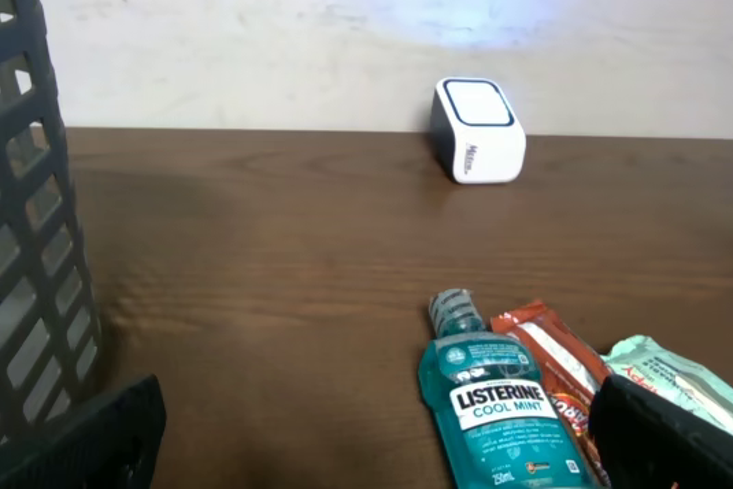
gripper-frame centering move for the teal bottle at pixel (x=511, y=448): Right 0.067 m, down 0.110 m.
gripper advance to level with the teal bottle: 0.077 m.
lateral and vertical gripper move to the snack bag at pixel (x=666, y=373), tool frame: Right 0.180 m, down 0.119 m.
